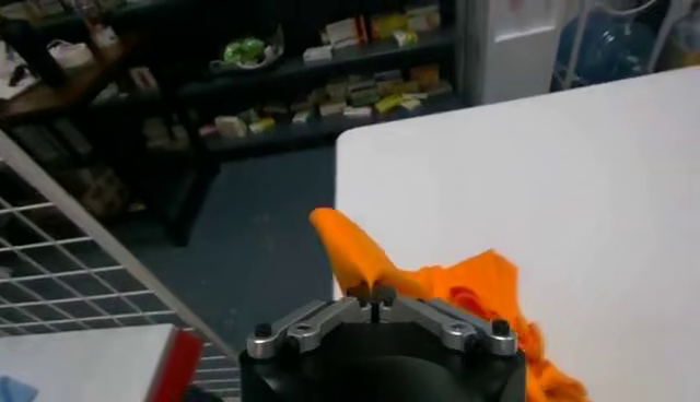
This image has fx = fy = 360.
The point at (381, 202) or the point at (220, 247): which one is nearer the camera?
Of the point at (381, 202) and the point at (220, 247), the camera is closer to the point at (381, 202).
Which of these two is further from the camera: the point at (303, 281), the point at (368, 86)?
Of the point at (303, 281) and the point at (368, 86), the more remote from the camera is the point at (368, 86).
Camera-to-point at (104, 200) range? No need to be exact.
Along the camera's viewing axis, the point at (104, 200) is 1.8 m out.
Is the point at (529, 314) nearer than 0.6 m to the camera or not?
Yes
Checking: how far is the point at (596, 250) from my camera right now? No need to be exact.
The camera is separated from the point at (596, 250) by 0.4 m.
How far would I have to move to get from the point at (220, 247) to the point at (303, 281) in a straight line? No need to be exact.
A string stretched from the point at (220, 247) to the point at (303, 281) would measure 0.5 m.
